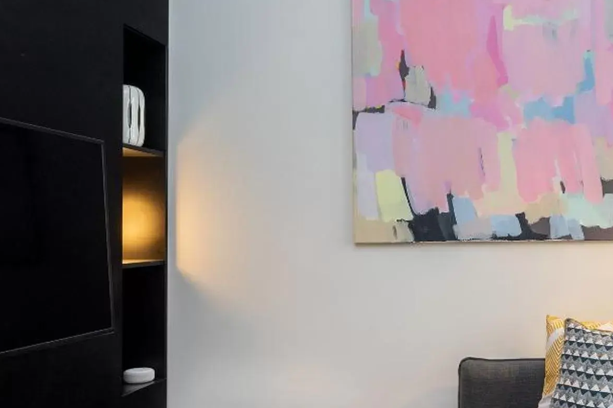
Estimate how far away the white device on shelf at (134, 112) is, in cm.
295.5
